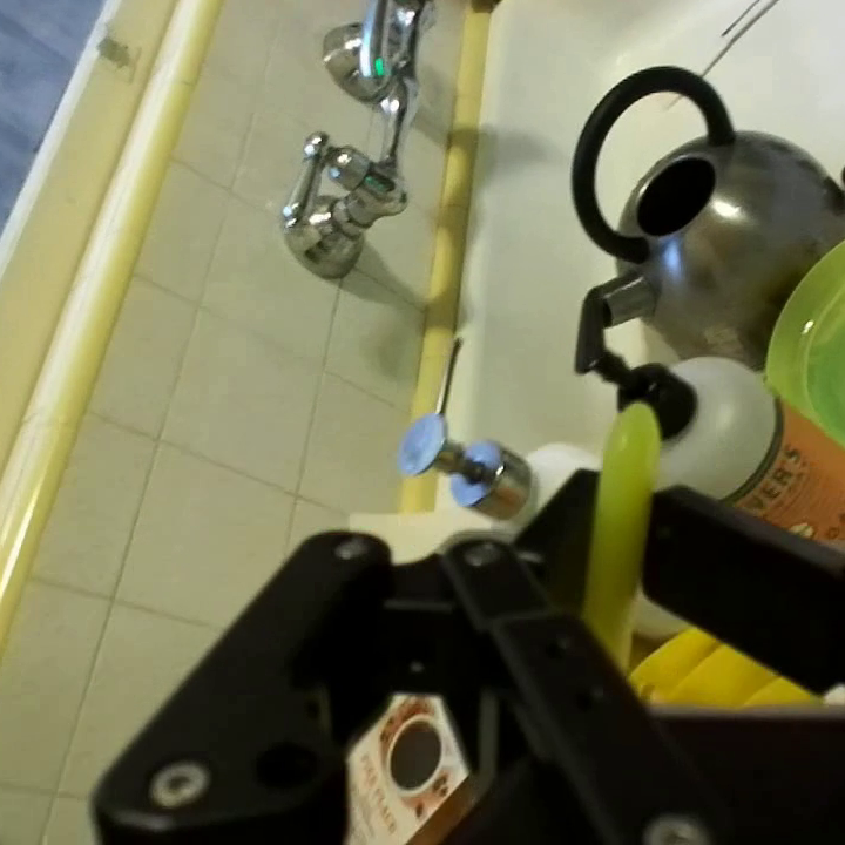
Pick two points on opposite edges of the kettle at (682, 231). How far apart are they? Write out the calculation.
Physical span ≈ 18.4 cm
Opposite edges: (617, 323), (754, 132)
Span in the image = √((754 - 617)² + (323 - 132)²) = 235 px
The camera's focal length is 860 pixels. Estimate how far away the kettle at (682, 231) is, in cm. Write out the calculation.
Depth = focal length · physical span / span in the image = 860 · 18.4 / 235 = 67.3 cm
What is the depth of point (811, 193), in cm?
66.6
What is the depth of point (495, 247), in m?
0.802
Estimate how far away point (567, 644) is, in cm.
9.9
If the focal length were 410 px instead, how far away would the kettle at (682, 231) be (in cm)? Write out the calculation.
Depth = focal length · physical span / span in the image = 410 · 18.4 / 235 = 32.1 cm
